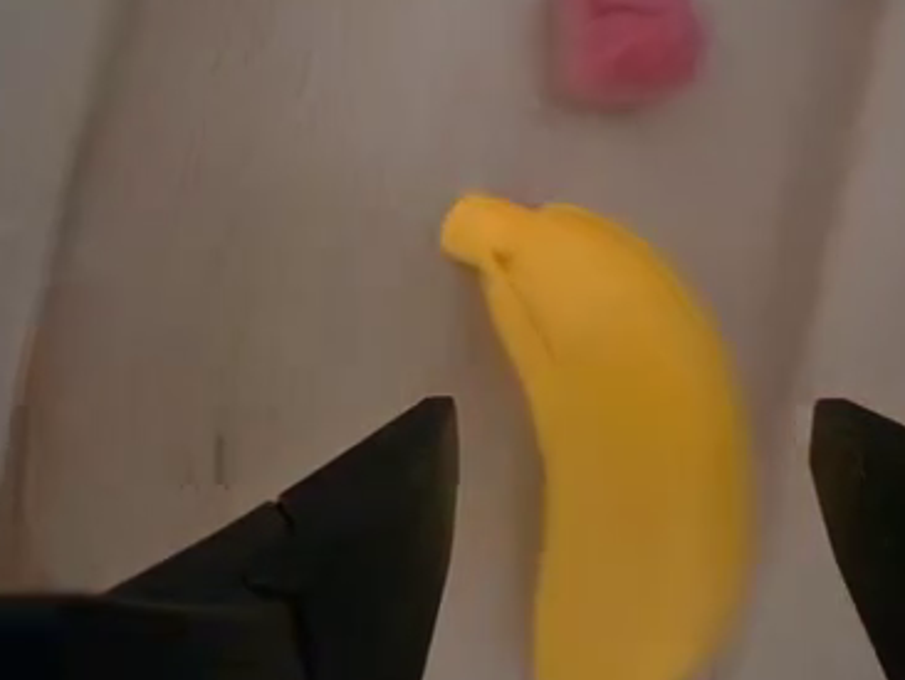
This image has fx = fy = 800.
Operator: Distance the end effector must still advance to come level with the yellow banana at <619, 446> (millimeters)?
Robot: 21 millimeters forward.
